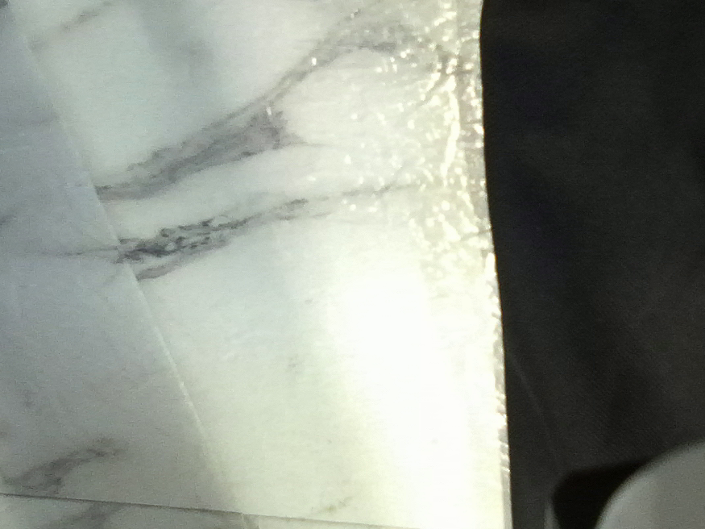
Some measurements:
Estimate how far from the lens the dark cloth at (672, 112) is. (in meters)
0.170 meters

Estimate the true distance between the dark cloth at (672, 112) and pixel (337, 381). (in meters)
0.123 meters

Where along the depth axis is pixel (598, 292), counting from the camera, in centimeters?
19.7 centimeters

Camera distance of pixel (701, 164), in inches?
6.8 inches

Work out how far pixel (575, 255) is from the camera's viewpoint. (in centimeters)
19.5 centimeters

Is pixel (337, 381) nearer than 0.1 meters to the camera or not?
No

